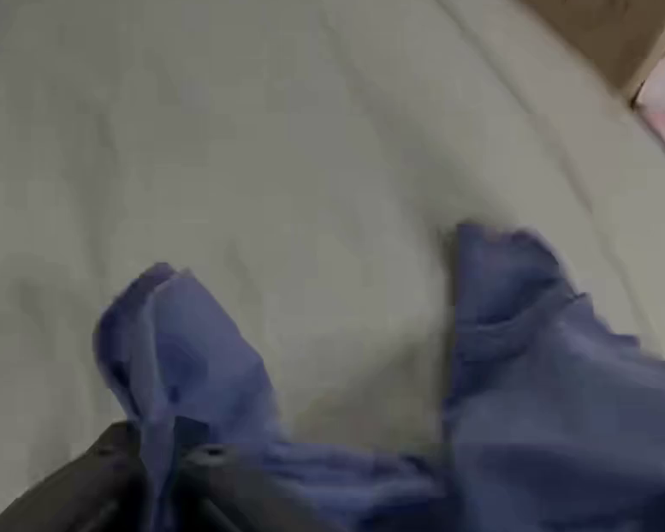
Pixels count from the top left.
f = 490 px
Of point <140, 124> and point <489, 12>, nearest the camera position is point <140, 124>.
In camera coordinates, point <576, 184> has a depth of 439 mm.
In this image, the depth of point <575, 176> is roughly 448 mm.
The z-distance from the camera to point <434, 489> is 208 mm.
Point <140, 124> and point <575, 176> are 401 mm apart.
From the lens, point <545, 260> is about 297 mm away.
